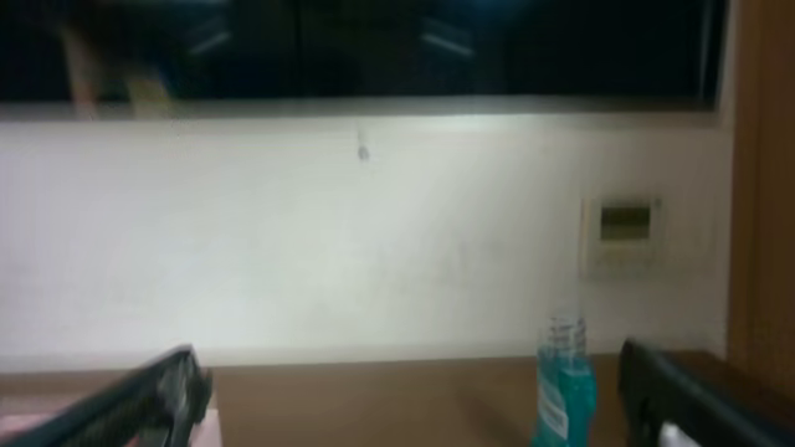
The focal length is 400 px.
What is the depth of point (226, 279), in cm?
63.0
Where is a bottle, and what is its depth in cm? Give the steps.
Position in the image: (567, 384)
Edge pixels: (537, 375), (594, 378)
Apparent size = sqrt((594 - 537)**2 + (378 - 375)**2) = 57 px
True size ~ 4.9 cm
Depth = focal length * true size / apparent size = 400 * 4.9 / 57 = 34.4 cm
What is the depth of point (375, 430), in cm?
48.5
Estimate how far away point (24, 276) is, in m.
0.614
